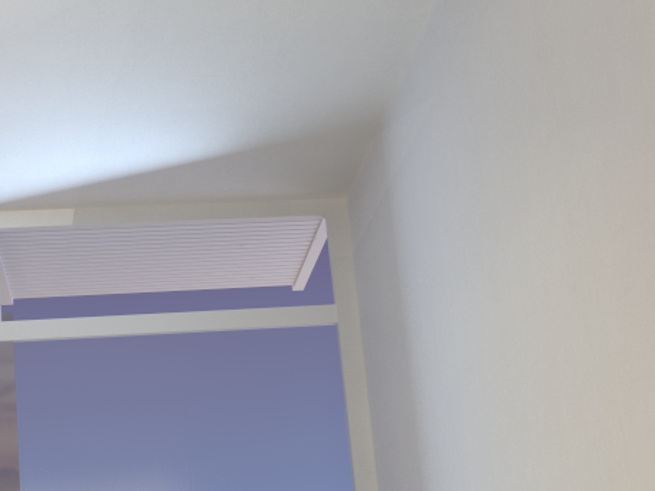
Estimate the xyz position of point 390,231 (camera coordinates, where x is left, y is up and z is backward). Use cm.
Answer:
(-35, 8, -717)

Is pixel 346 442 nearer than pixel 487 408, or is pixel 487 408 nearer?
pixel 487 408

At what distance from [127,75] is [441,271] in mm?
1863

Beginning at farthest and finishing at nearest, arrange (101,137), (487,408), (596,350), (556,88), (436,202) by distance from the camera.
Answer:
(101,137), (436,202), (487,408), (556,88), (596,350)

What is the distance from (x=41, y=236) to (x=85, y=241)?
0.30 metres

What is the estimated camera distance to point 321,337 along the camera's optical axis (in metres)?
8.10

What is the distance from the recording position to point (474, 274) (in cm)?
563

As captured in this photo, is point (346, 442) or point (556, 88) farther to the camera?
point (346, 442)

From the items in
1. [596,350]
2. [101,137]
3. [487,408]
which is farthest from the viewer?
[101,137]

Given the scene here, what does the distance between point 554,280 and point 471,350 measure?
113cm

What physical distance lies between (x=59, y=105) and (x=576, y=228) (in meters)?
3.30

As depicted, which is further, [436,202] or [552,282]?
[436,202]

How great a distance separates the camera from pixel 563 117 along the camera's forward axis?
452cm

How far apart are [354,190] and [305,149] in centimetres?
63

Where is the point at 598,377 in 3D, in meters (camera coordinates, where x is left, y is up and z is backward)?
(-0.91, -0.44, -4.27)

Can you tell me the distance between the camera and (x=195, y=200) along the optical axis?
819 cm

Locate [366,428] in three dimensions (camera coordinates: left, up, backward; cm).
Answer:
(-24, -114, -791)

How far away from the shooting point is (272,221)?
8366mm

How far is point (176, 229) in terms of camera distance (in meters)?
8.40

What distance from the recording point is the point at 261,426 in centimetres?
785

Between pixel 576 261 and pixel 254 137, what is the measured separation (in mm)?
3267

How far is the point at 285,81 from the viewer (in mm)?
6741

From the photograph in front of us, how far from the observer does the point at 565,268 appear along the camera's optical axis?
14.9 ft
